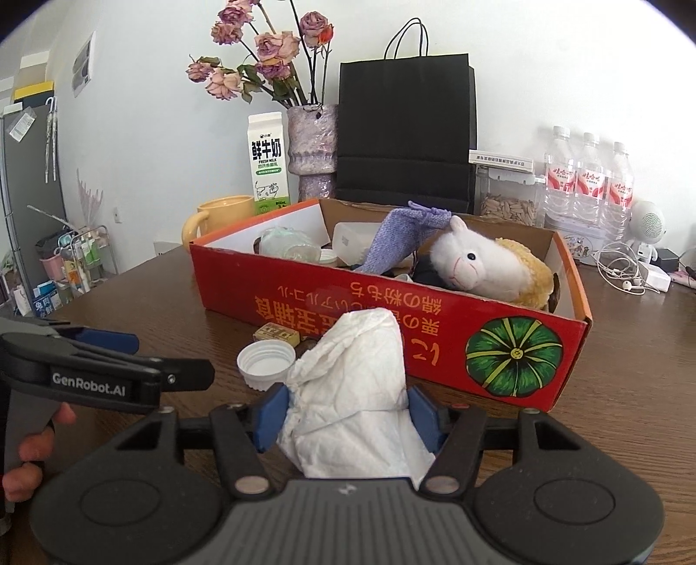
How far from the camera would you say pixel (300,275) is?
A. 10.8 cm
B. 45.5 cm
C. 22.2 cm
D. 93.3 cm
C
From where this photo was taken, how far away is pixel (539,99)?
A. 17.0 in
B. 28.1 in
A
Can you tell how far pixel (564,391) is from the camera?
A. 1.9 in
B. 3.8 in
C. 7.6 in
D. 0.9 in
C
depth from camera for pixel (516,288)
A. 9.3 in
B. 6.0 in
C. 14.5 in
A
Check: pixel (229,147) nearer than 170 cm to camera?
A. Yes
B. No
A
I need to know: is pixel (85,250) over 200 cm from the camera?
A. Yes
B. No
B
